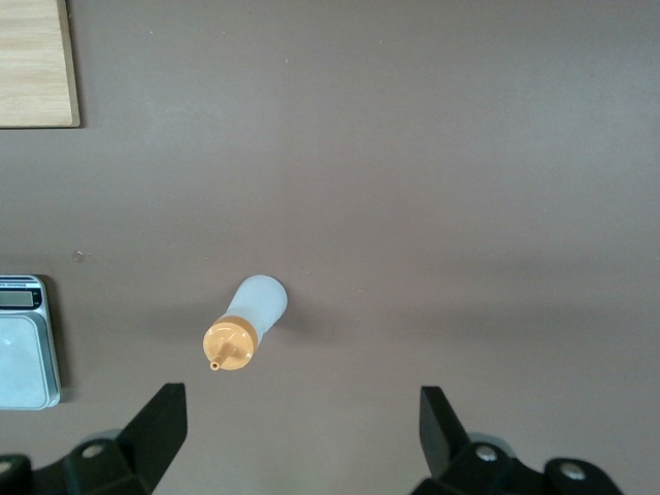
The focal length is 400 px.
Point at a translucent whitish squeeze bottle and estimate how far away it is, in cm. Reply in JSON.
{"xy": [232, 339], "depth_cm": 40.1}
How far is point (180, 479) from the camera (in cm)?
62.9
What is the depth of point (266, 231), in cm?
54.1
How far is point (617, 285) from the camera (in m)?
0.530
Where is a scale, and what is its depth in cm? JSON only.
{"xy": [28, 363], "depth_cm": 56.1}
